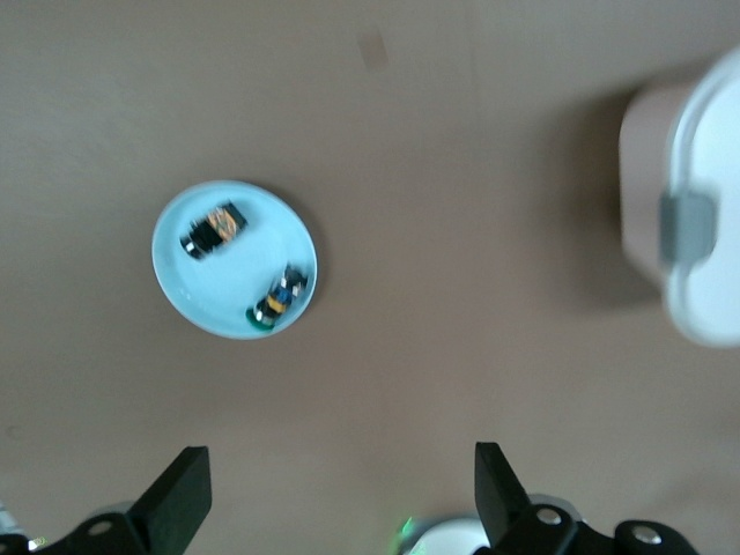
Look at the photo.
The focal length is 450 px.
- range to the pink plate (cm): No pink plate in this image.
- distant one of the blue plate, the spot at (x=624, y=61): blue plate
